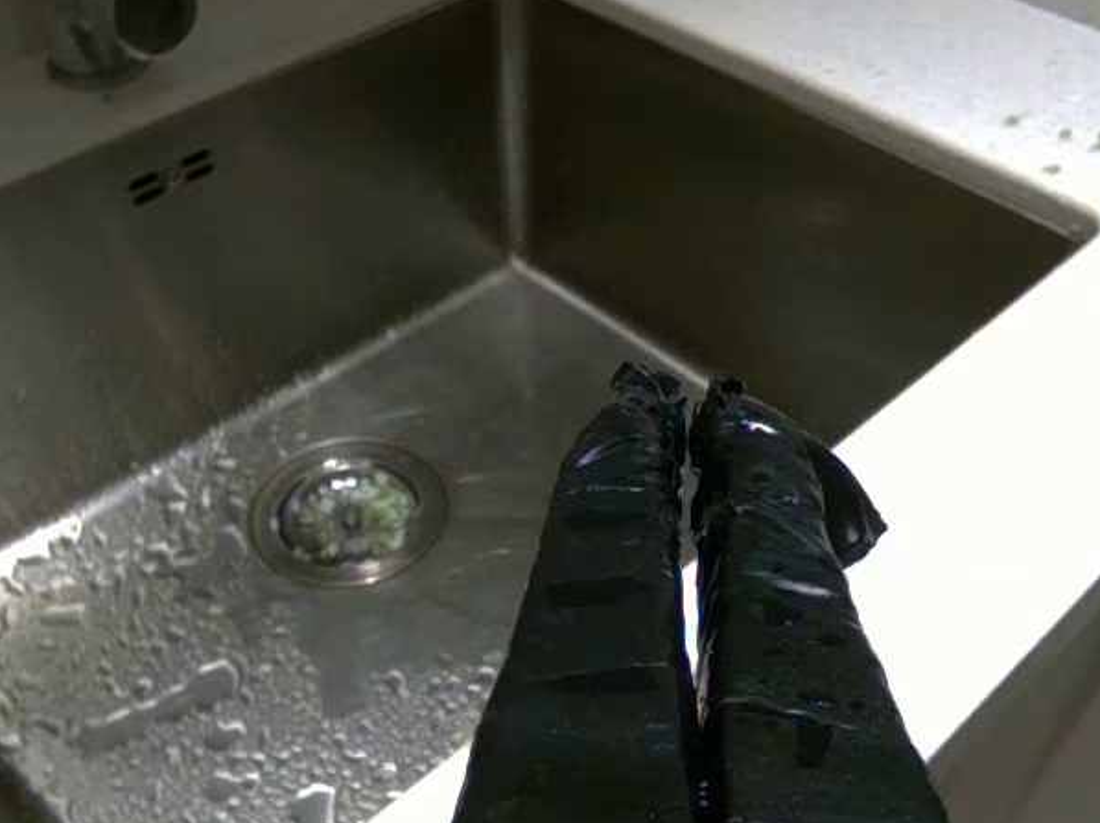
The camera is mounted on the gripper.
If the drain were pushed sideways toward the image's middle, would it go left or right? right
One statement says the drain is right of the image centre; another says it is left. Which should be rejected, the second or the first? the first
